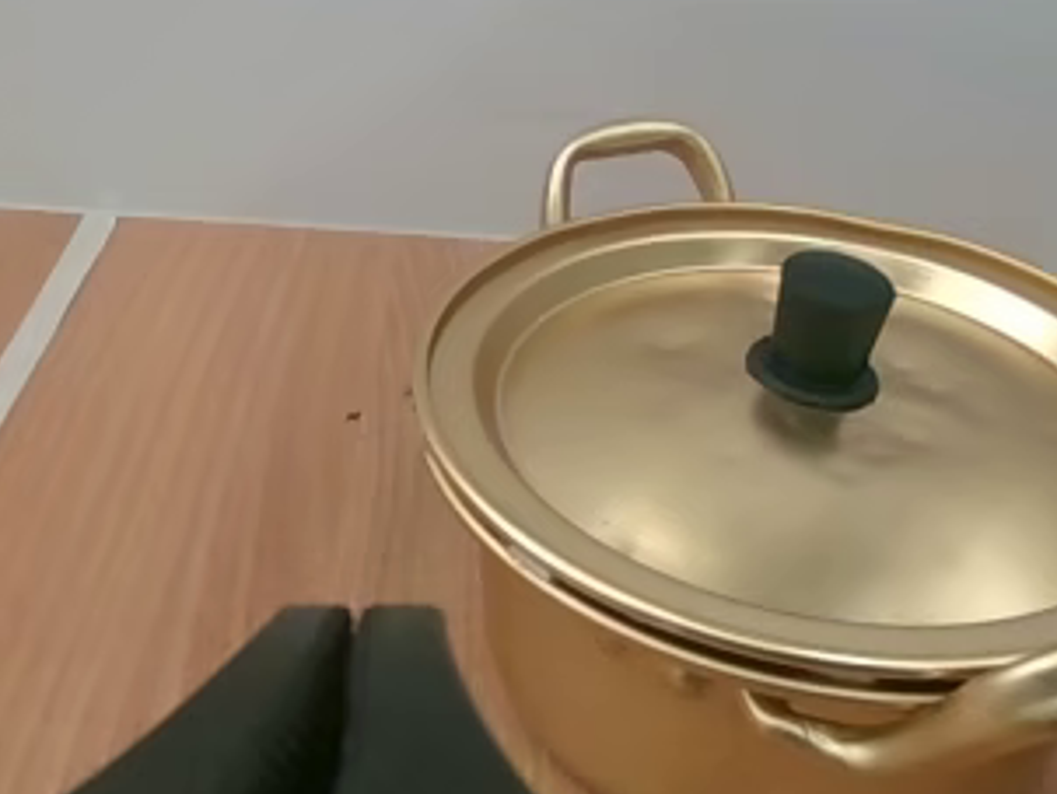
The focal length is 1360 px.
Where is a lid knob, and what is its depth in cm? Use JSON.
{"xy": [813, 362], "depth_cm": 27.5}
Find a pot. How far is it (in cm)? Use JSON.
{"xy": [852, 512], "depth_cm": 25.3}
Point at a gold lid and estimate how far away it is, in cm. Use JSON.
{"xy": [1037, 487], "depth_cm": 26.3}
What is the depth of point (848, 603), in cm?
23.4
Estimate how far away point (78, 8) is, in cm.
45.9
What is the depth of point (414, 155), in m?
0.48
